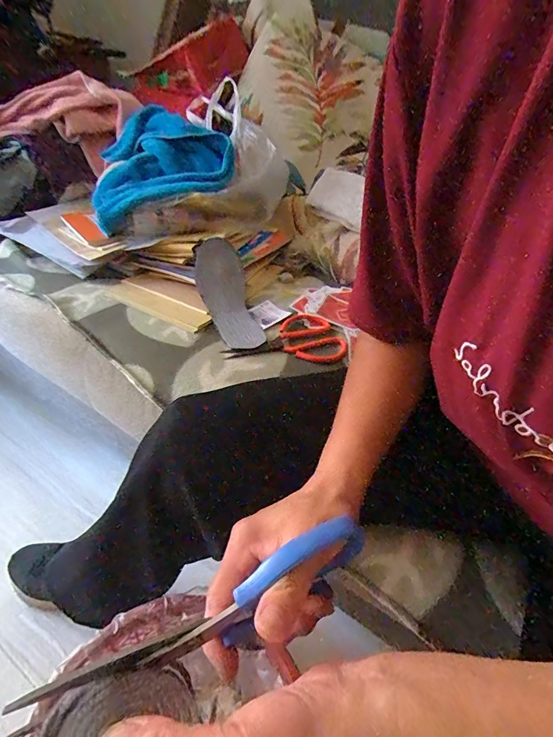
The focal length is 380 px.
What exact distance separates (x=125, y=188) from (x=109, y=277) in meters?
0.162

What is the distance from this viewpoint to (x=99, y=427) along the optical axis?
0.788 metres

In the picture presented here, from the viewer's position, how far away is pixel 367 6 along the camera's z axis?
76.3cm

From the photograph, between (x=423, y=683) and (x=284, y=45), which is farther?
(x=284, y=45)

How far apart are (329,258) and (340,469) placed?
50.9cm

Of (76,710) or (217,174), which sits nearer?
(76,710)

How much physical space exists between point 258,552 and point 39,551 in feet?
1.903

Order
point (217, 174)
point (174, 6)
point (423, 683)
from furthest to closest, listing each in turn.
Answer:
1. point (174, 6)
2. point (217, 174)
3. point (423, 683)

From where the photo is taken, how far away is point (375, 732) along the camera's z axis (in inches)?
5.66

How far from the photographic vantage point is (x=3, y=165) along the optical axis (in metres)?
0.747

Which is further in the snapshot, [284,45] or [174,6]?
[174,6]

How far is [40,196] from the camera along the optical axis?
87.3 cm

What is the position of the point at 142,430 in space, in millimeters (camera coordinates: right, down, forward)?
(-183, 85, 519)

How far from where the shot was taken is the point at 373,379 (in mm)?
328

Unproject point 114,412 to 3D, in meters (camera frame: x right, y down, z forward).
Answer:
(-0.241, 0.065, 0.562)

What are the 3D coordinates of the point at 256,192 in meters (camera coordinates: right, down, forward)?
(-0.039, -0.337, 0.726)

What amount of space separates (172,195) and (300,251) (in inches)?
9.78

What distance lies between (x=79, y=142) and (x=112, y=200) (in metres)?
0.299

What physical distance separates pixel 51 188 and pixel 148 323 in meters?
0.588

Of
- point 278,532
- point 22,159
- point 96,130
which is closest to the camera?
point 278,532

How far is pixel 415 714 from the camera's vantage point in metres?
0.149

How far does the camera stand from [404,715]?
0.149 m

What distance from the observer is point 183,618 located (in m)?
0.412
